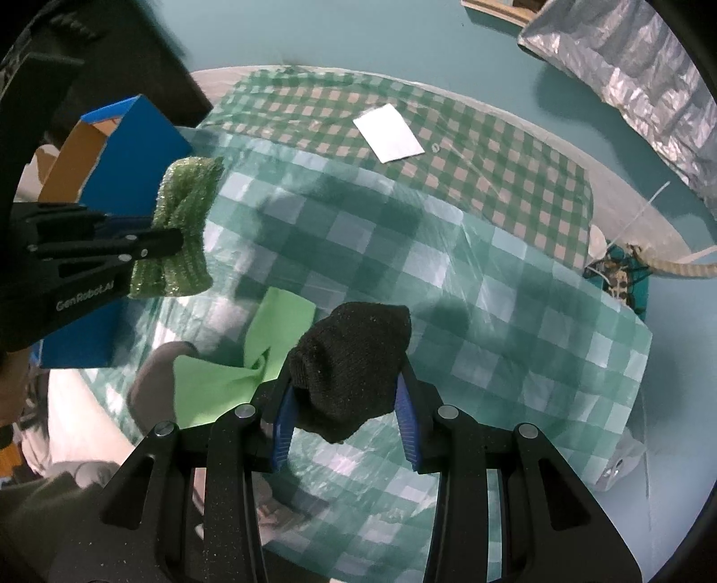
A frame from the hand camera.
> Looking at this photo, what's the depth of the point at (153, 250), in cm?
13.6 centimetres
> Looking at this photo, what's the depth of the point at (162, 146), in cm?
23.5 centimetres
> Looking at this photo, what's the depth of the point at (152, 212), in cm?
26.3 centimetres
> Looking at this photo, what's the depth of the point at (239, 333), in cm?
23.0 centimetres
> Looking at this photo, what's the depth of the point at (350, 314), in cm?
11.7 centimetres
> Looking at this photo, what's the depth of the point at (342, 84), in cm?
64.3 centimetres
